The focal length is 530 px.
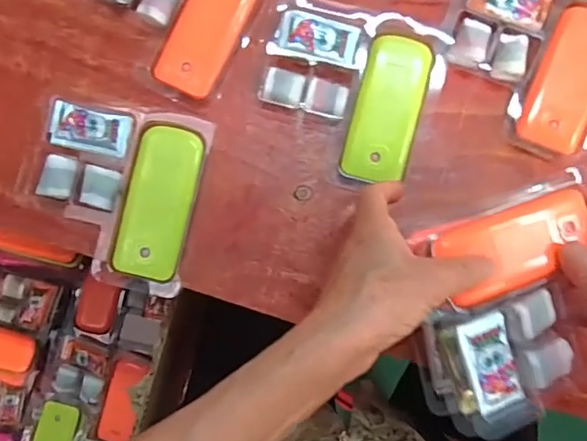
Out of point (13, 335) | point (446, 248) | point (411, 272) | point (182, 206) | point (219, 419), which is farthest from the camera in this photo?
point (13, 335)

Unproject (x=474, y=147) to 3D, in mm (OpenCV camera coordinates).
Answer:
(129, -51, 396)

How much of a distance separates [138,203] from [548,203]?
264 millimetres

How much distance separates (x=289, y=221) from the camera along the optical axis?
0.378 m

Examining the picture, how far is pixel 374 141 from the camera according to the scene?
37.9 centimetres

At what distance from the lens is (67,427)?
1.873ft

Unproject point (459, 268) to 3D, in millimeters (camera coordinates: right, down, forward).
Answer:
(87, 26, 287)

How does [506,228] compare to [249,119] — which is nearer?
[506,228]

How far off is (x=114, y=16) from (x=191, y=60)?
72 millimetres

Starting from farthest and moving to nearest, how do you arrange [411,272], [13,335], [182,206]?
[13,335], [182,206], [411,272]

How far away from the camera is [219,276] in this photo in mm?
362

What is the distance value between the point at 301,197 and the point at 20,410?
0.495 metres

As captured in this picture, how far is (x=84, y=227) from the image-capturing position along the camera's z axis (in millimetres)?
372

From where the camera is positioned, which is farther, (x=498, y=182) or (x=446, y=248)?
(x=498, y=182)

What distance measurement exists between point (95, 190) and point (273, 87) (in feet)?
0.476

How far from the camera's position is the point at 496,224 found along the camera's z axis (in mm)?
330

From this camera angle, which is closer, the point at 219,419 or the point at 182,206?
the point at 219,419

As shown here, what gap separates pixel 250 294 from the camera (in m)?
0.364

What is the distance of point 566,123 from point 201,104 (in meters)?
0.258

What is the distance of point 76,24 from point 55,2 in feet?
0.079

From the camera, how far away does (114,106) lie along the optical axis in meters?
0.374

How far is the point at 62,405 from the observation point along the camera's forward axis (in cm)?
57.4

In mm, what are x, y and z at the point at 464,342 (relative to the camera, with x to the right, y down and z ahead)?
(96, 70, 304)
